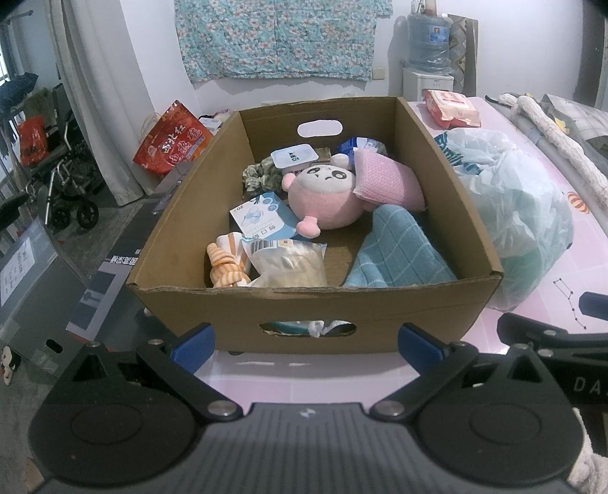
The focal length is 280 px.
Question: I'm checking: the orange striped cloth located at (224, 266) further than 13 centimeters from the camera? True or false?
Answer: true

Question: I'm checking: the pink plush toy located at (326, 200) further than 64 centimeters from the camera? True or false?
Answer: false

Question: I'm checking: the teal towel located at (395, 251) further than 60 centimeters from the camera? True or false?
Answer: false

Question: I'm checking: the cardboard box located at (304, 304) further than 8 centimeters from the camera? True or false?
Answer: true

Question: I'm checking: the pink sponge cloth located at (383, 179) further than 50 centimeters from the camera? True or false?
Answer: false

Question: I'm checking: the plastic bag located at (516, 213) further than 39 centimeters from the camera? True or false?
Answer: false

